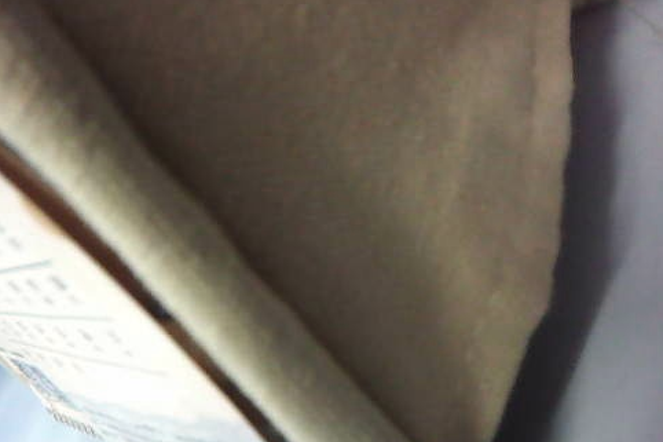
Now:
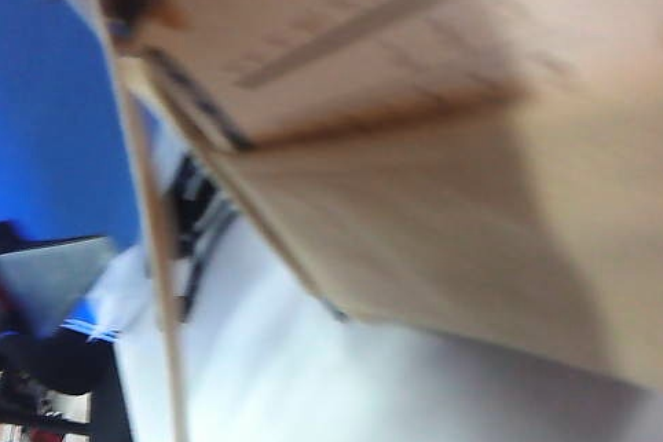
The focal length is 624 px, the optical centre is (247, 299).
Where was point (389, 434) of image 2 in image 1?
out of view
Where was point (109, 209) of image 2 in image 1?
out of view
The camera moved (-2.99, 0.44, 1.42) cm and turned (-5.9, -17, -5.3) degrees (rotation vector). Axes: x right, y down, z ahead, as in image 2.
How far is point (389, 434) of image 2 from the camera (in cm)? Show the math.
Same point in image 1: out of view, so can't triangulate
Depth by eye ~ 20.7 cm
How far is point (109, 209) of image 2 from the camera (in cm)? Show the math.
Same point in image 1: out of view, so can't triangulate
Depth by eye ~ 55.3 cm
